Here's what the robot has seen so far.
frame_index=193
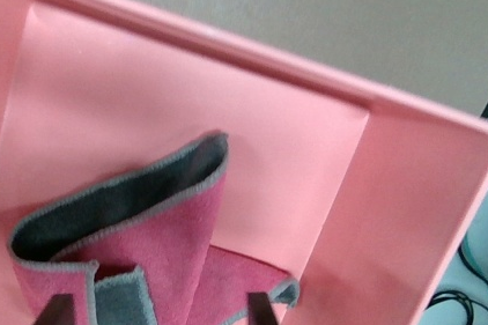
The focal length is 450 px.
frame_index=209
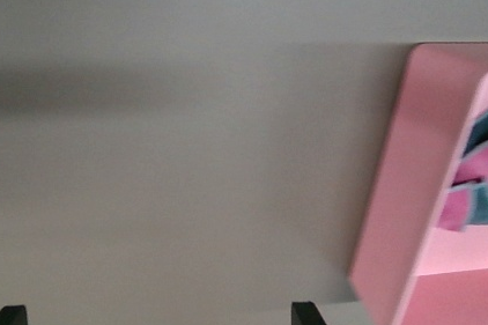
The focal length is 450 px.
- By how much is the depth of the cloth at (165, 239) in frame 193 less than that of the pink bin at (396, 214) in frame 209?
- 17.3cm.
